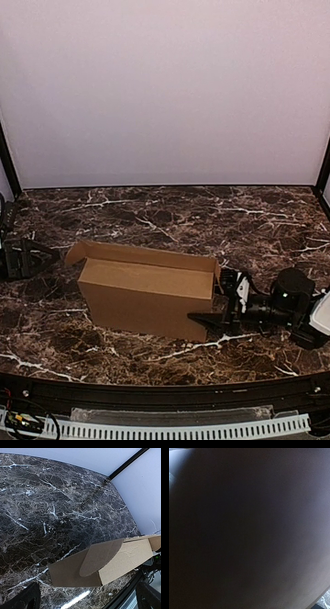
how much to nudge the hand left or right for the box at (123, 557)
Looks like 0.065 m to the right.
Would moving the gripper 0.2 m in its pointing direction leave it still before the box at (123, 557)? Return a boolean.
false
